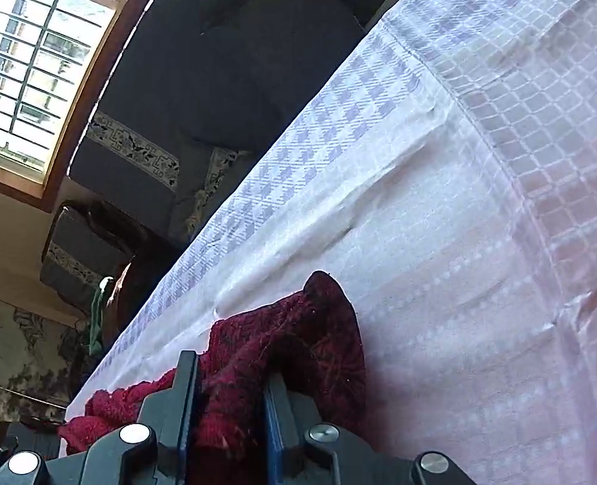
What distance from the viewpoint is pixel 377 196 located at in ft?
0.71

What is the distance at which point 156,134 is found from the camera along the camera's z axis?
110.6cm

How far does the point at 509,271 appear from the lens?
13.5 centimetres

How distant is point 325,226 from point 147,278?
1.13m

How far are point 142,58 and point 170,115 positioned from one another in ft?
0.69

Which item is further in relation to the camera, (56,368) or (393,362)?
(56,368)

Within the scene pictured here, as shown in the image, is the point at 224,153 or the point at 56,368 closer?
the point at 224,153

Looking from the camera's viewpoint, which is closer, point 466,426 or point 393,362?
point 466,426

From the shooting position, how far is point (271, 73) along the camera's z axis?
0.90 metres

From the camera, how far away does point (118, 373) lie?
459 mm

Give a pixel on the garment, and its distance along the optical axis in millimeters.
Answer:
(288, 341), 114 millimeters

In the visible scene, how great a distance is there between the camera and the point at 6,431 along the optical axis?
1.13m

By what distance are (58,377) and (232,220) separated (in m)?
2.02

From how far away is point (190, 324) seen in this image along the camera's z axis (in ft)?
1.10

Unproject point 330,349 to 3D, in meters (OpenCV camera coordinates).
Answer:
(0.014, 0.043, 0.144)

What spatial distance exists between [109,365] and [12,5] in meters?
1.52

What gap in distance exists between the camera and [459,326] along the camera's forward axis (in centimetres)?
14.5

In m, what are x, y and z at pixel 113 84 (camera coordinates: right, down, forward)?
(-0.563, -0.521, 0.983)

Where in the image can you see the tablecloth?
(588, 163)
